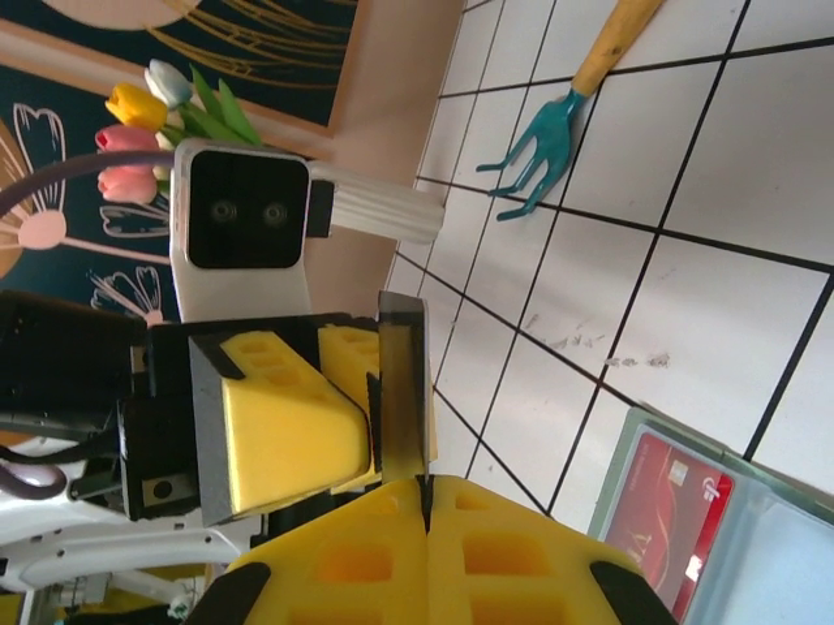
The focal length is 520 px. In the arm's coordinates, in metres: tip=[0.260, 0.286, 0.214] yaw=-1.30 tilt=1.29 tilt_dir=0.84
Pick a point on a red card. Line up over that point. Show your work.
Red card: pixel (670, 500)
Spot straight below the gripper: right of the picture
Error right in the picture: about -0.097 m
Error up in the picture: about 0.024 m
Picture right, in the arm's axes = (cos(yaw), sin(yaw)) = (cos(-1.30), sin(-1.30)) = (0.267, -0.964)
Picture up, in the arm's axes = (-sin(yaw), cos(yaw)) = (0.964, 0.267)
Move = error right * picture right + error up * picture up = -0.097 * (0.267, -0.964) + 0.024 * (0.964, 0.267) = (-0.003, 0.100) m
Goal = tip + move = (0.260, 0.286) + (-0.003, 0.100) = (0.257, 0.386) m
Distance to move = sqrt((-0.003)^2 + 0.100^2) = 0.100 m
Lined up to begin with (within 0.02 m)? 0.100 >= 0.02, so no
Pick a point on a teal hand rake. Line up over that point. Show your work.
Teal hand rake: pixel (541, 151)
Spot straight below the gripper: right of the picture
Error right in the picture: about -0.136 m
Error up in the picture: about 0.297 m
Picture right, in the arm's axes = (cos(yaw), sin(yaw)) = (cos(-1.30), sin(-1.30)) = (0.267, -0.964)
Picture up, in the arm's axes = (-sin(yaw), cos(yaw)) = (0.964, 0.267)
Move = error right * picture right + error up * picture up = -0.136 * (0.267, -0.964) + 0.297 * (0.964, 0.267) = (0.250, 0.210) m
Goal = tip + move = (0.260, 0.286) + (0.250, 0.210) = (0.510, 0.496) m
Distance to move = sqrt(0.250^2 + 0.210^2) = 0.326 m
Lined up to begin with (within 0.02 m)? 0.326 >= 0.02, so no
